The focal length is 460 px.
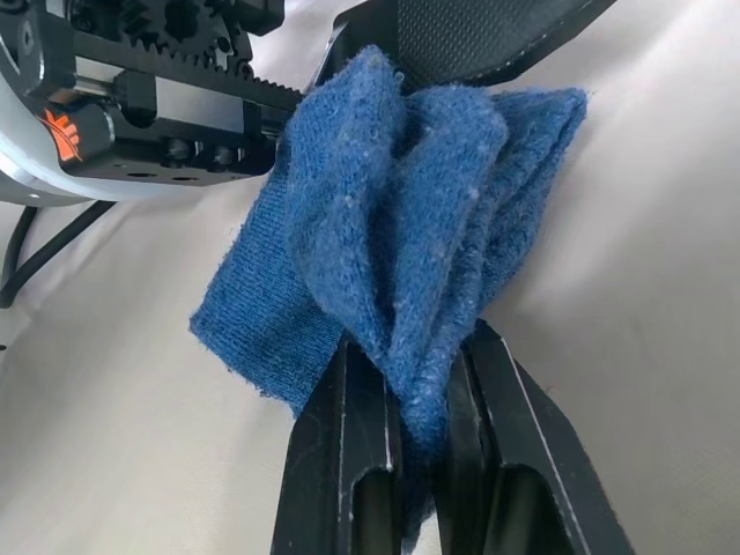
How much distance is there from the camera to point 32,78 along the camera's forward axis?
0.085 m

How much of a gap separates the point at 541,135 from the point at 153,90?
0.262 feet

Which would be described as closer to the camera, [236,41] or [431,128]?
[431,128]

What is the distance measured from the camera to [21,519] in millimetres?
168

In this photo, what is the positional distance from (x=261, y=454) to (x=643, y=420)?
0.090 m

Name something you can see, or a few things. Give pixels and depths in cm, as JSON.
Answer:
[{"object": "blue sock", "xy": [394, 253], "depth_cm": 7.1}]

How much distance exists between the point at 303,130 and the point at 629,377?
76 millimetres

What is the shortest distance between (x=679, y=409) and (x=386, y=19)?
103mm

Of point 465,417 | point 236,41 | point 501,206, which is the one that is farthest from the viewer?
point 236,41

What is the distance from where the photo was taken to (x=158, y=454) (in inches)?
5.63

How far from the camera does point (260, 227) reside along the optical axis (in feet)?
0.324

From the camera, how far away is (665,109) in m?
0.097

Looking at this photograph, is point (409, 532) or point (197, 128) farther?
point (197, 128)

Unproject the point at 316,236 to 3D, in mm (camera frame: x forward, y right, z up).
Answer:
(76, -8, 7)

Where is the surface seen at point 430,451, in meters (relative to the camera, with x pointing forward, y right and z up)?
(0.065, 0.010, -0.025)

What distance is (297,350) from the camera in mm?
97

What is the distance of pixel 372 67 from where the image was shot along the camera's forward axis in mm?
77

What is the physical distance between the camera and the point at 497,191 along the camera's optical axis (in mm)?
80
